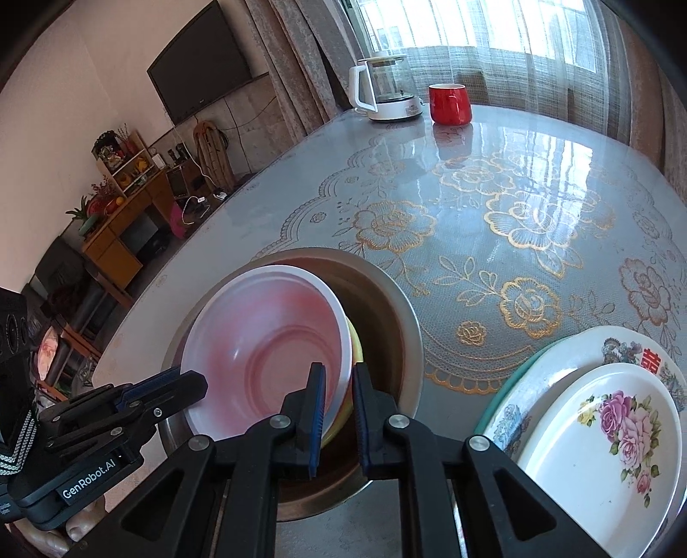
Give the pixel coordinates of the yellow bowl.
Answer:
[359,352]

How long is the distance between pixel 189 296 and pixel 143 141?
284.7cm

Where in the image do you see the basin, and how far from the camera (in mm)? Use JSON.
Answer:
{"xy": [404, 318], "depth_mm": 130}

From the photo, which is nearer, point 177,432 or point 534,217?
point 177,432

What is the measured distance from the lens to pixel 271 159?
1.426 metres

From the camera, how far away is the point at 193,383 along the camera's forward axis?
0.132 m

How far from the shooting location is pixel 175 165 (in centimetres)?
177.1

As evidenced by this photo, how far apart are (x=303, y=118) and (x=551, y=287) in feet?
4.046

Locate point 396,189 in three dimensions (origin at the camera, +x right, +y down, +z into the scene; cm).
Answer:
(7.3, -13.5, 30.0)

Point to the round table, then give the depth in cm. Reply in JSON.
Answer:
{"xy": [494, 223], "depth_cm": 22.2}

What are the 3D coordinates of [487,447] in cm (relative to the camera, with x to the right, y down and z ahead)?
(4.5, 4.4, 6.1)

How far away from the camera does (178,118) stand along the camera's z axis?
4.382 feet

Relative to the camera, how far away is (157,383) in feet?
0.406

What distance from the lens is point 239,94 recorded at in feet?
3.570

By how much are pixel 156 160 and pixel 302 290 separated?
2876 millimetres

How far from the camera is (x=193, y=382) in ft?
0.435

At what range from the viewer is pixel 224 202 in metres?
0.443

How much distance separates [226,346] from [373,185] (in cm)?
26.8

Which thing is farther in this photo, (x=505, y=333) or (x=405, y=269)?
(x=405, y=269)

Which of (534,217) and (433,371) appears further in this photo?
(534,217)
